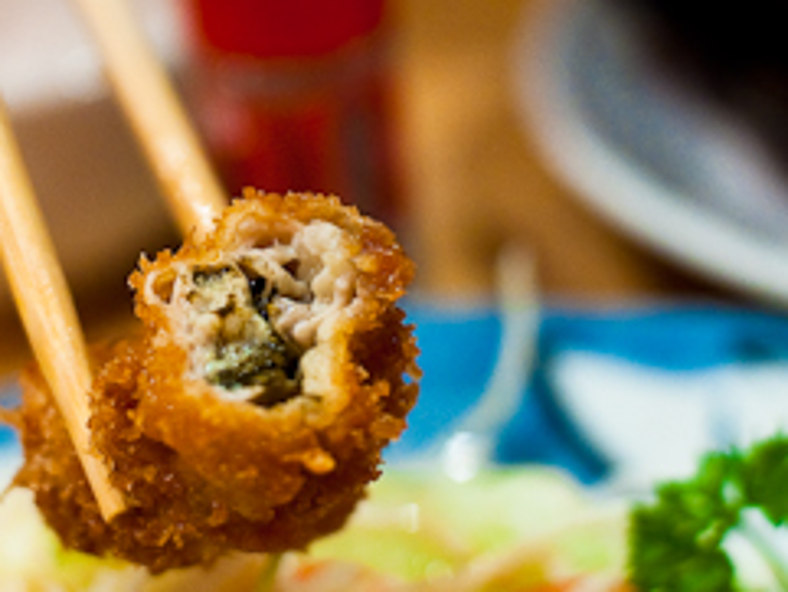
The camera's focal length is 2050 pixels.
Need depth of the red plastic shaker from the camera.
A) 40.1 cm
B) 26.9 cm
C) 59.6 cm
A) 40.1 cm
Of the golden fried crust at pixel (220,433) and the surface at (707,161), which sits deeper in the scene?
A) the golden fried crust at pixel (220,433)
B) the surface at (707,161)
B) the surface at (707,161)
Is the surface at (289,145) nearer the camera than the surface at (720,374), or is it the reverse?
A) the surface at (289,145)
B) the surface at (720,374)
B) the surface at (720,374)
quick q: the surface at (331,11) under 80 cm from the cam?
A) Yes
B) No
A) Yes
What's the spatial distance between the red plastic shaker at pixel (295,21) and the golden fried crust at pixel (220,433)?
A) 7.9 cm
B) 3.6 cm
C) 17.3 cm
C) 17.3 cm
